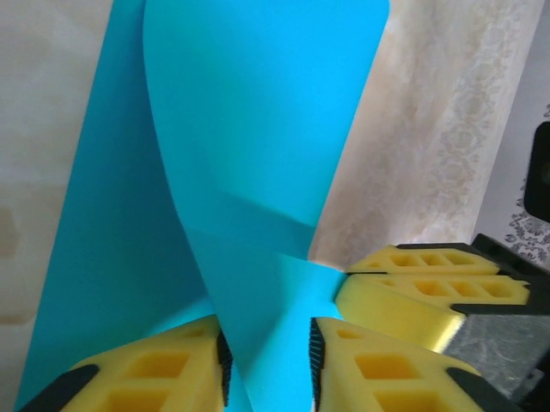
The point at (x=190, y=301) lies at roughly 9.6cm from the camera.
The point at (x=253, y=365) sits 9.6cm from the camera.
Looking at the point at (x=49, y=82) and the point at (x=396, y=251), what sits nearer the lens is the point at (x=49, y=82).
Measured from the camera, the point at (x=170, y=73) is 7.7cm away.
Looking through the camera, the point at (x=339, y=388) is about 6.1cm away.
